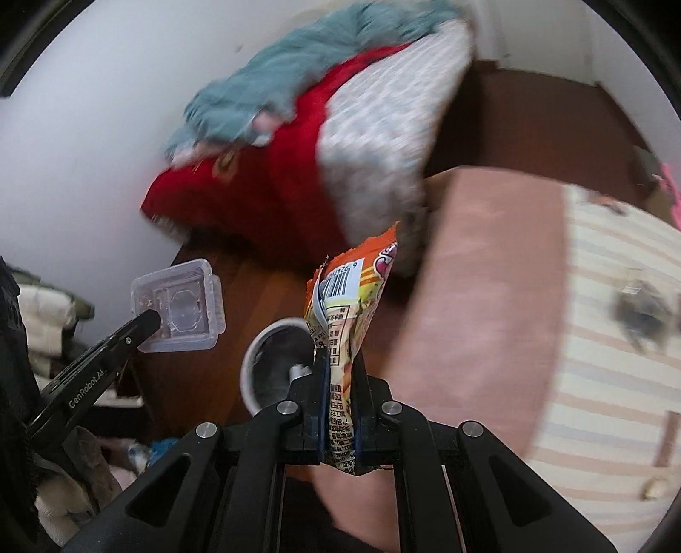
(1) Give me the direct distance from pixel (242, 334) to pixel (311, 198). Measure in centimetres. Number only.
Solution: 67.9
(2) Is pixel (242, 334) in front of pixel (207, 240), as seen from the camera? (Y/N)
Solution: Y
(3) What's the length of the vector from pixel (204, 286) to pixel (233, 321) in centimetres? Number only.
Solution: 99.9
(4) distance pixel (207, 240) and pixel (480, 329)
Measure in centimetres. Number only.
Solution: 163.4
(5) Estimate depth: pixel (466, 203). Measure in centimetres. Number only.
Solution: 35.4
